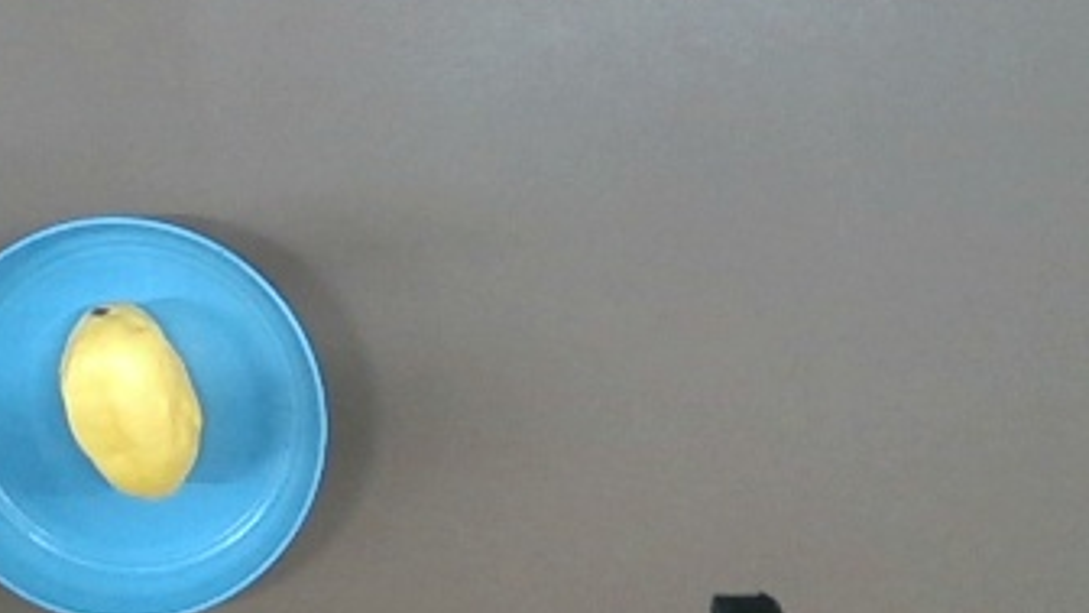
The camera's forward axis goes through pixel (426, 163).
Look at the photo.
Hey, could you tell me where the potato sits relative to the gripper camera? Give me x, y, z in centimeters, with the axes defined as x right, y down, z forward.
-12.8, 10.4, 54.6

